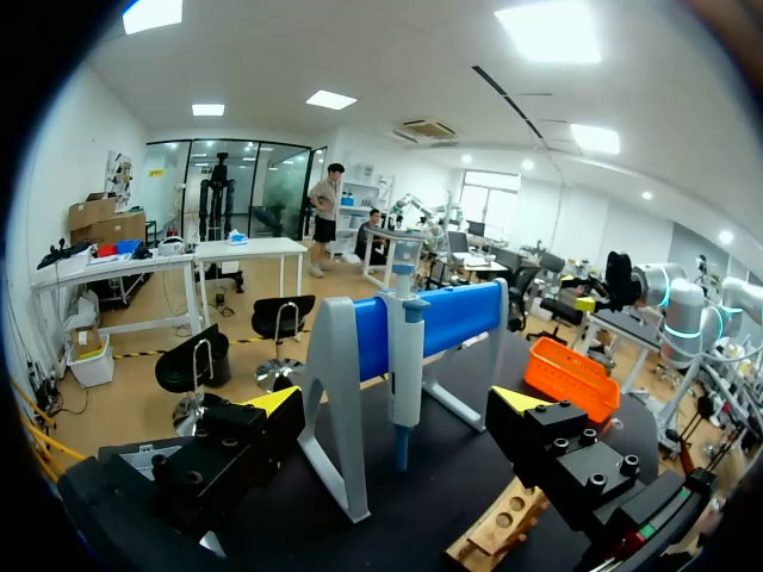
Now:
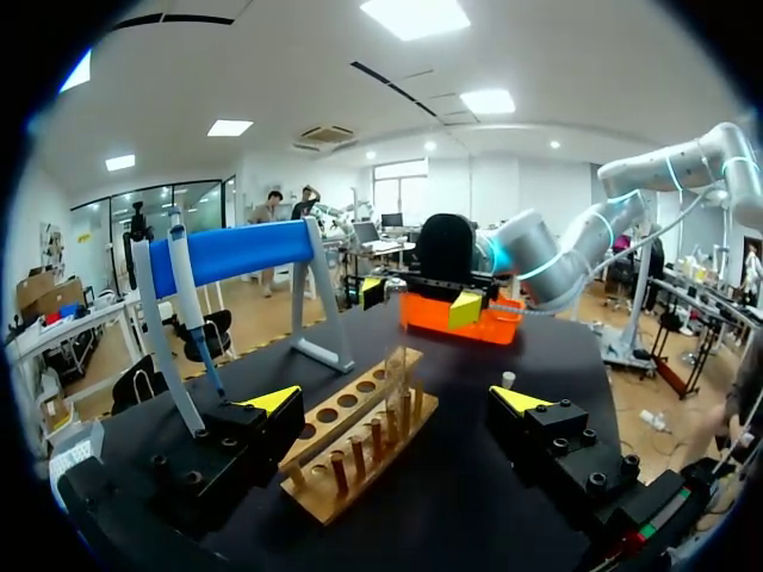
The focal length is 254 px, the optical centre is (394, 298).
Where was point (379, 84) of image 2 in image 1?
[495, 93]
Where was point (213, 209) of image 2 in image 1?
[297, 173]
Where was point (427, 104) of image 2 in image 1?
[536, 124]
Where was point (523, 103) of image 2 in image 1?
[629, 149]
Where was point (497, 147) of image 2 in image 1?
[592, 182]
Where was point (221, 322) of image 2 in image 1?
[303, 306]
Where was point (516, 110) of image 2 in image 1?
[620, 153]
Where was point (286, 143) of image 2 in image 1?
[385, 128]
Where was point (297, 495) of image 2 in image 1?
[460, 559]
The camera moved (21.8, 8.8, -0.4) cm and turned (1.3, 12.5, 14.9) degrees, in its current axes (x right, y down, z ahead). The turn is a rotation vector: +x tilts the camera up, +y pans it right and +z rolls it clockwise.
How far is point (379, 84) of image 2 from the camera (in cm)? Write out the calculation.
Same point in image 1: (495, 93)
Lens distortion: too large to triangulate
Depth by eye: about 206.3 cm
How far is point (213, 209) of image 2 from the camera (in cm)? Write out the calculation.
Same point in image 1: (297, 173)
Lens distortion: too large to triangulate
Depth by eye: about 441.0 cm
